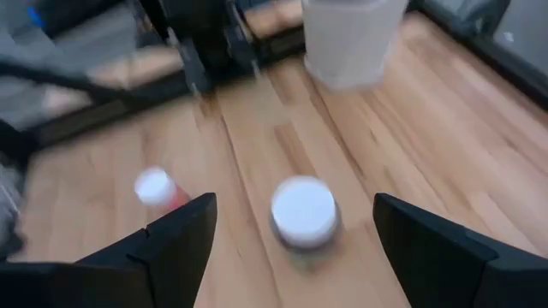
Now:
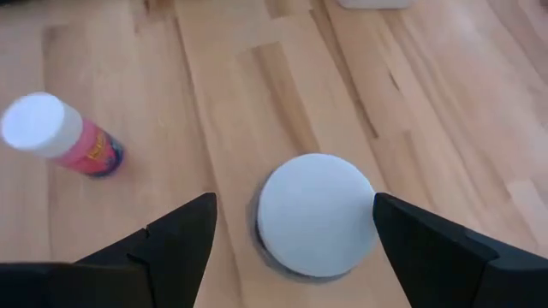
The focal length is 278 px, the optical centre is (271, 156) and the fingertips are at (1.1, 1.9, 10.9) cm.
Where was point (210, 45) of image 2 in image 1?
[245, 131]
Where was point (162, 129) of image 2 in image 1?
[217, 187]
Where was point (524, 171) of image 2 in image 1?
[479, 185]
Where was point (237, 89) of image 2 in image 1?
[265, 156]
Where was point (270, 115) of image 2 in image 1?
[288, 170]
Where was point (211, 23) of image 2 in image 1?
[245, 117]
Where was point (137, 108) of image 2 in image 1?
[201, 175]
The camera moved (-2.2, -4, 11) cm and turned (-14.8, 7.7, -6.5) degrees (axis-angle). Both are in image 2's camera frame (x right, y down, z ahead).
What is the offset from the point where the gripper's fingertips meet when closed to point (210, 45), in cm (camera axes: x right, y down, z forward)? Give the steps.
Match in image 1: (245, 131)
Lens distortion: small
Without the rotation = (245, 131) rotated by (14.8, -7.7, 6.5) degrees = (211, 48)
Shift in y = 48 − 45 = 3 px, too small to triangulate
Estimated depth ≈ 27.8 cm
Right of the camera = (x − centre x) × depth ÷ focal length = (210 − 271) × 27.8 ÷ 278 = -6.1 cm
Down from the camera = (y − centre y) × depth ÷ focal length = (45 − 156) × 27.8 ÷ 278 = -11.1 cm
Offset = (right, down, depth) − fingertips = (-6.1, -11.1, 27.8) − (1.1, 1.9, 10.9) = (-7.2, -13.0, 16.9) cm
Between the fingers? no
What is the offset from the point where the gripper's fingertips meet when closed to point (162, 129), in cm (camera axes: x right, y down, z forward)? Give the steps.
Match in image 1: (217, 187)
Lens distortion: small
Without the rotation = (217, 187) rotated by (14.8, -7.7, 6.5) degrees = (177, 106)
Shift in y = 106 − 129 = -23 px
Pixels from centre = 106 − 156 = -50 px
Depth = (focal length × move down − pixels from centre × move ahead) ÷ shift = (278 × (-4) − (-50) × 11) ÷ (-23) = (-1112 − (-550)) ÷ (-23) = -562 ÷ (-23) = 24.4 cm
Right of the camera = (x − centre x) × depth ÷ focal length = (162 − 271) × 24.4 ÷ 278 = -9.6 cm
Down from the camera = (y − centre y) × depth ÷ focal length = (129 − 156) × 24.4 ÷ 278 = -2.4 cm
Offset = (right, down, depth) − fingertips = (-9.6, -2.4, 24.4) − (1.1, 1.9, 10.9) = (-10.7, -4.3, 13.5) cm
Between the fingers? no
